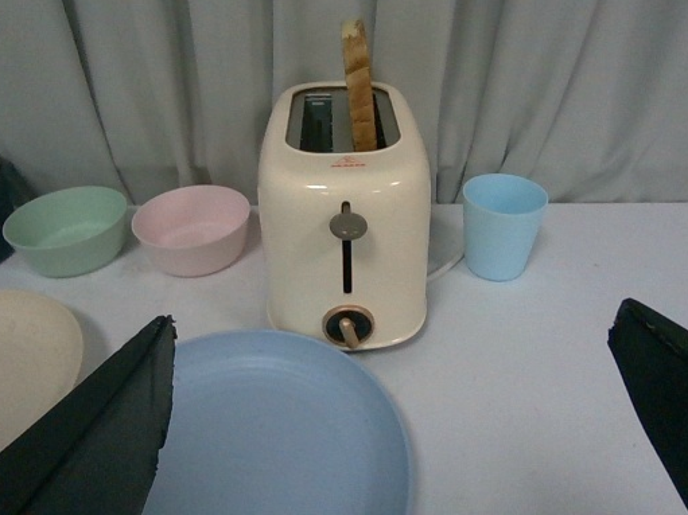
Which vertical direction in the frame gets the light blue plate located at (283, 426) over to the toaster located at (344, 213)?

Up

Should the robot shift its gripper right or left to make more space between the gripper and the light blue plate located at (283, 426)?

Right

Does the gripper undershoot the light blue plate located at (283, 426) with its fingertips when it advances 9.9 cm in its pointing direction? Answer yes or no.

Yes

